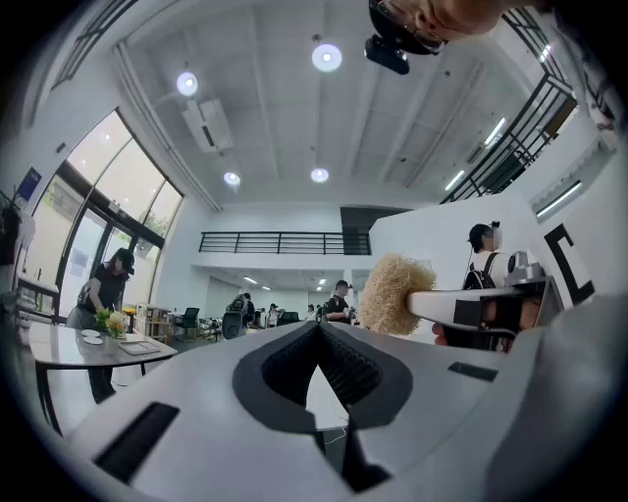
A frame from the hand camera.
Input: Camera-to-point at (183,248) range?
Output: It's roughly 3.71 m from the lens.
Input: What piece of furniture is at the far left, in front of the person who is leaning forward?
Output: A table
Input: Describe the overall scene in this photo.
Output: A wide fisheye view shows a large, bright indoor space with a high white ceiling, hanging lights and upper levels with black railings. A gripper fills the bottom of the view, with a tan, fibrous object just beyond it to the right. Several people are around the room, including one leaning over a table by tall glass doors on the left.
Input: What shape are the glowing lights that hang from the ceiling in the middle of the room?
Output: Round
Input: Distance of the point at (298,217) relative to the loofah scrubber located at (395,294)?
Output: roughly 5.16 m
